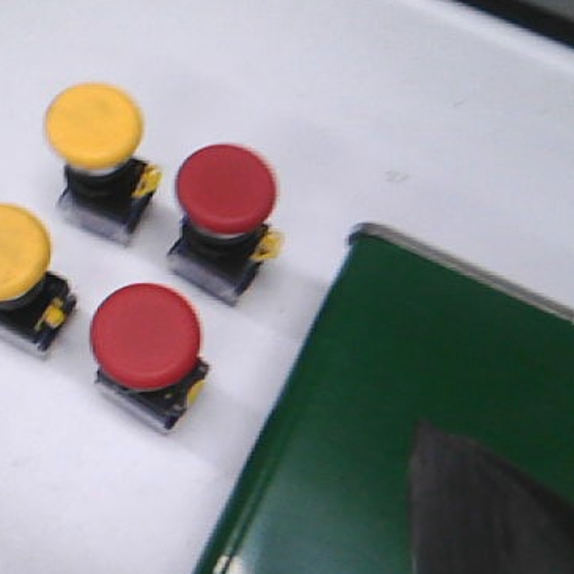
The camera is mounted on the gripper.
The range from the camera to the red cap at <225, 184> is 28.8cm.
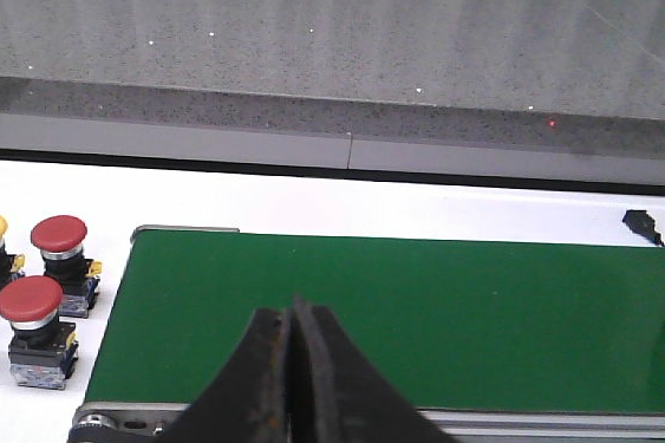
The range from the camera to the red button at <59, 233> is 41.6cm.
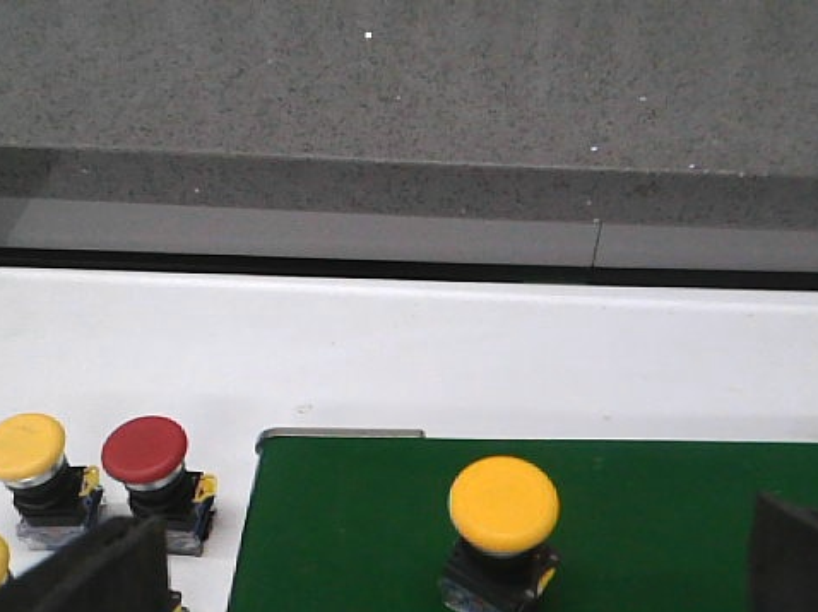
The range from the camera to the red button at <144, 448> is 38.4cm.
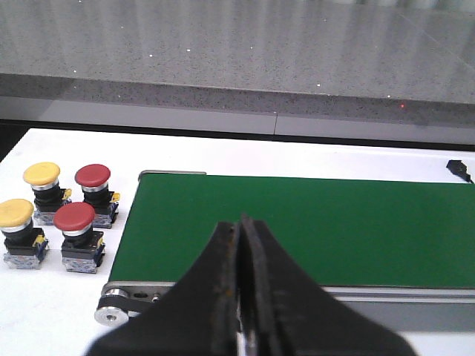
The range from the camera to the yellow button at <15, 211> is 36.3cm.
